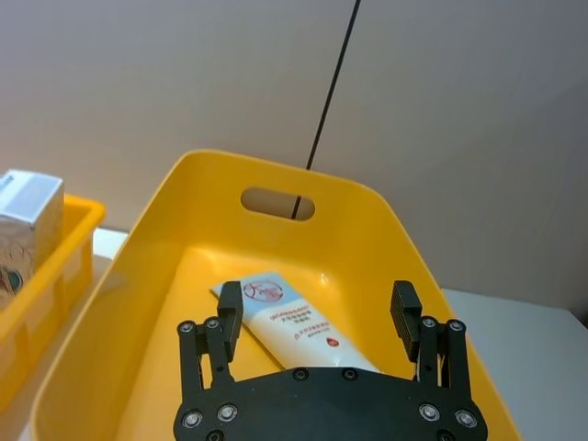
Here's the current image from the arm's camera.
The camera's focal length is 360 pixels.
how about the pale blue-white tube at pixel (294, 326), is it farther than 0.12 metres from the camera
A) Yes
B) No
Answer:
A)
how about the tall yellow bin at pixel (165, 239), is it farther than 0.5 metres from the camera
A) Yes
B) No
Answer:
B)
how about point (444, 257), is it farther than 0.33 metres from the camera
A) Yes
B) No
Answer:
A)
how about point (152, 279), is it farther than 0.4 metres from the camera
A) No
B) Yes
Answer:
A)
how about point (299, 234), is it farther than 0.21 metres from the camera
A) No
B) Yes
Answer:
B)
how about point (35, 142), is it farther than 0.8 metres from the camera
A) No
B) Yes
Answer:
A)
